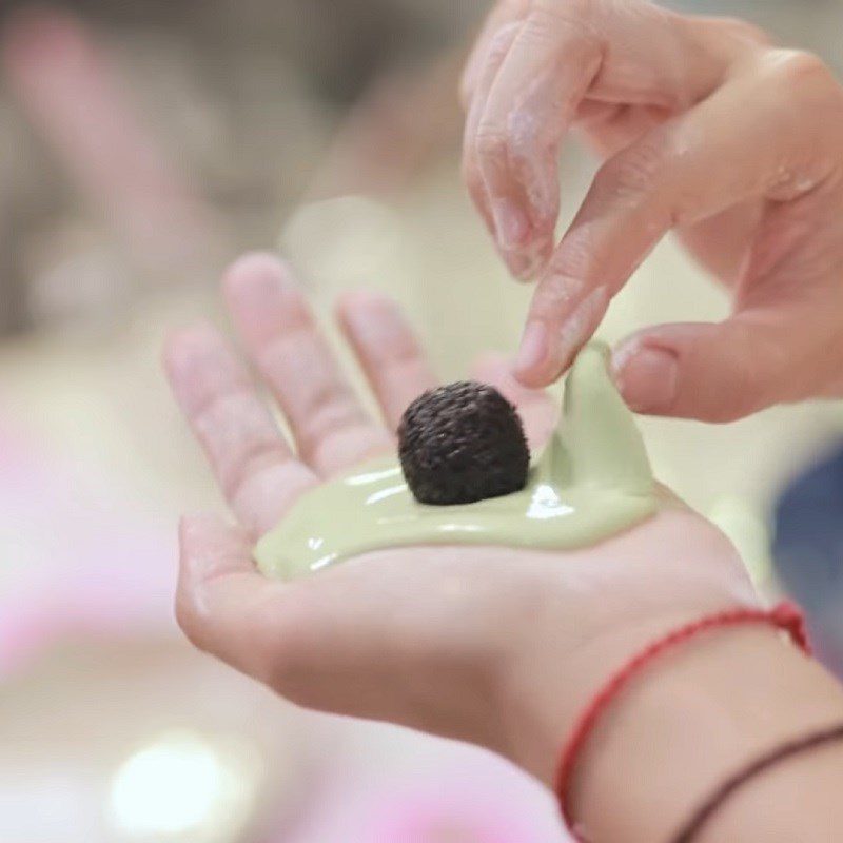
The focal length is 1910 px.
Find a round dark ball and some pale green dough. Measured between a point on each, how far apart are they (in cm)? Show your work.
Round dark ball: pixel (463, 445), depth ≈ 42.0 cm
Pale green dough: pixel (533, 516), depth ≈ 40.4 cm
Difference across the image ≈ 2.1 cm
Depth difference = 42.0 - 40.4 = 1.6 cm
Distance = √(difference across the image² + depth difference²) = √(2.1² + 1.6²) = 2.6 cm
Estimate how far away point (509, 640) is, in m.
0.382
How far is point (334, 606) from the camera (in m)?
0.393
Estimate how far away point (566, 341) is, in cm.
42.1
